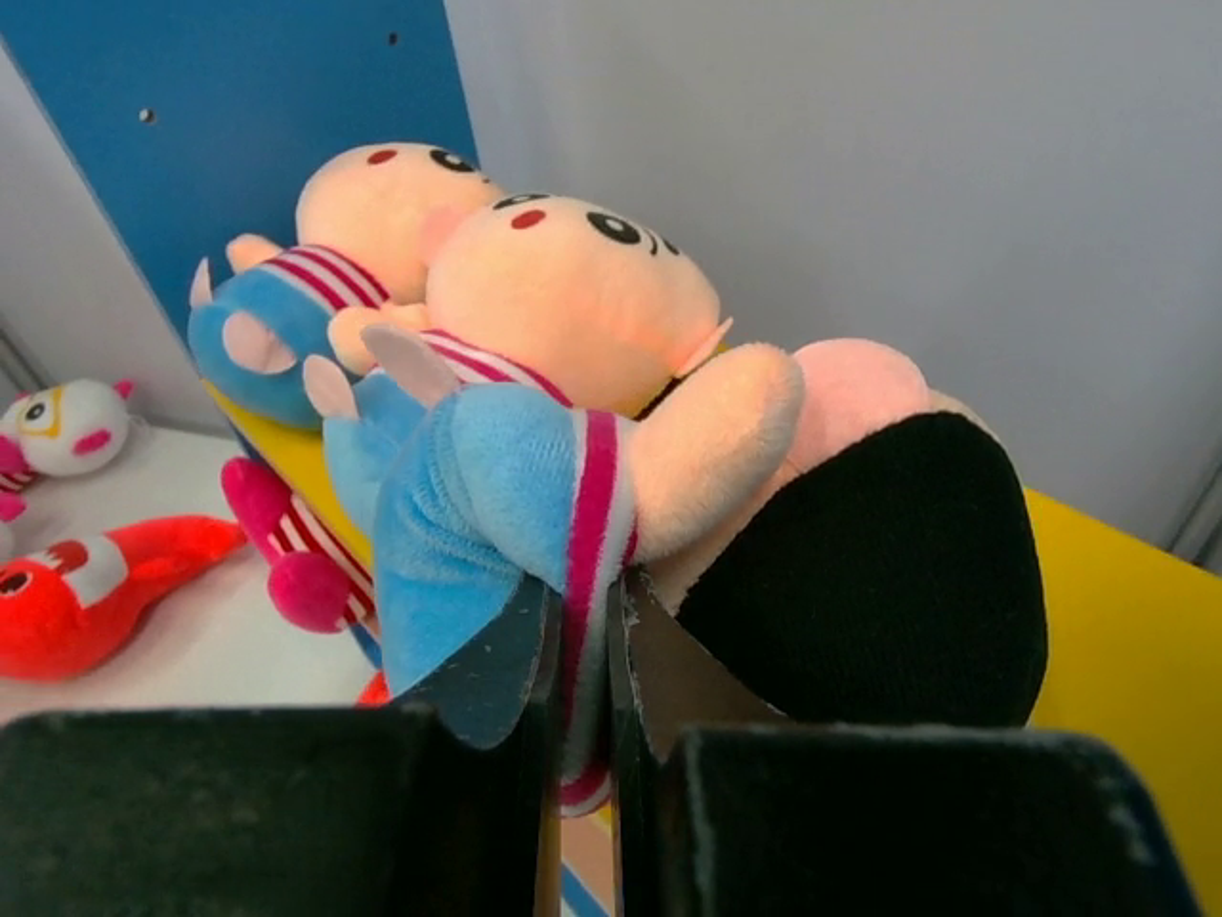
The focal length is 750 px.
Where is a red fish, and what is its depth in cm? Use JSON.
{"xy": [73, 600], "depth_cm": 55.6}
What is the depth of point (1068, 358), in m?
0.489
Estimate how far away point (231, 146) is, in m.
0.360
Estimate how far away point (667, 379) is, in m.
0.290
